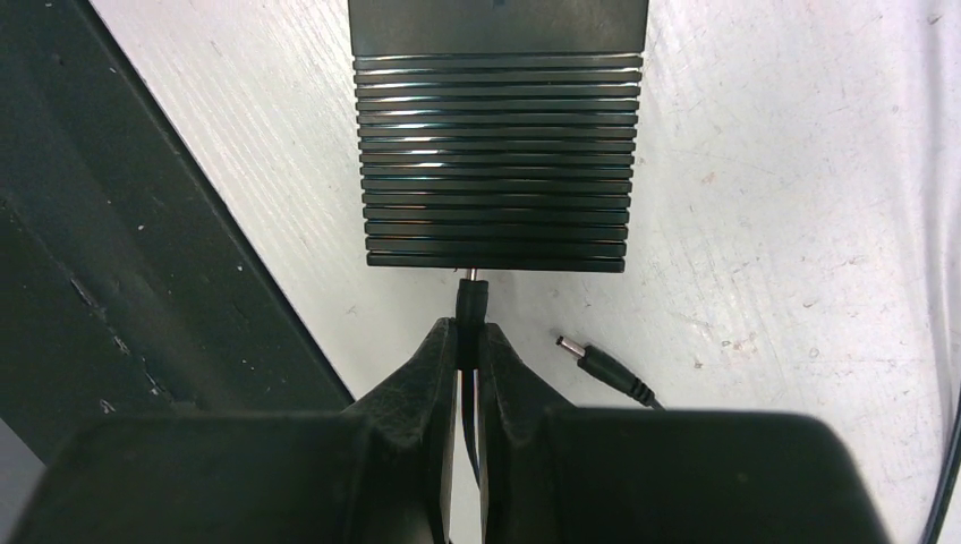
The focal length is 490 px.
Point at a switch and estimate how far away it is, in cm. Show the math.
Pixel: (495, 159)
Edges: (358, 136), (636, 136)
Size in pixels = 636 - 358 = 278 px
True size: about 6.4 cm
Depth = focal length * true size / size in pixels = 490 * 6.4 / 278 = 11.3 cm
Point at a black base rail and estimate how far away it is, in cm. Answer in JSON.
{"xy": [135, 282], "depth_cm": 16.6}
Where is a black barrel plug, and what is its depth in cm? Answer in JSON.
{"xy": [472, 299], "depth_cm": 13.4}
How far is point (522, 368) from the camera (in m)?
0.103
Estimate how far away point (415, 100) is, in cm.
11.1
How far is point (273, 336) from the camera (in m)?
0.169
